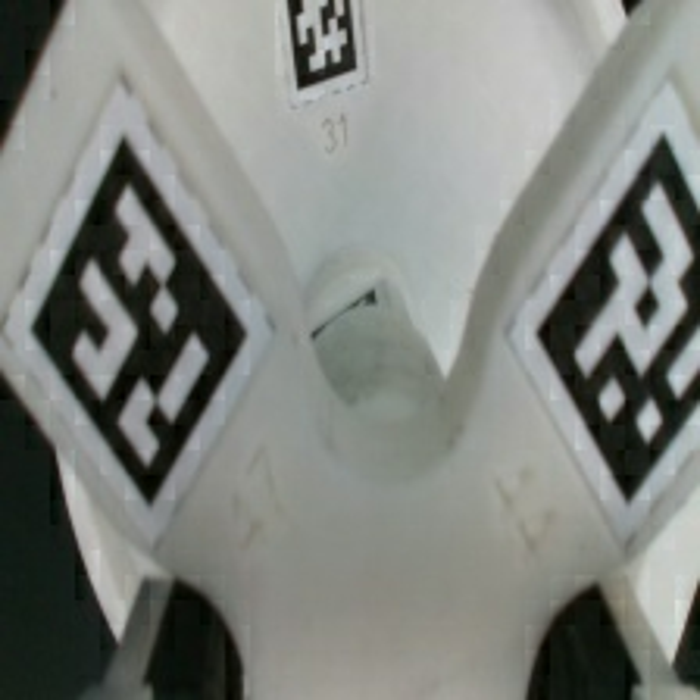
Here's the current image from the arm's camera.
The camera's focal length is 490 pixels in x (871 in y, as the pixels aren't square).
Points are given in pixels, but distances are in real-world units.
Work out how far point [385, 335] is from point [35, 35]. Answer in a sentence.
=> I'd say 13.0 centimetres.
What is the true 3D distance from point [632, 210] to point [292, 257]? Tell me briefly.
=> Roughly 12.5 centimetres.
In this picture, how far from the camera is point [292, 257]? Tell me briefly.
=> 16.9 centimetres, roughly.
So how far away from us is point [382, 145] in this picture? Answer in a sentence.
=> I'd say 16.4 centimetres.
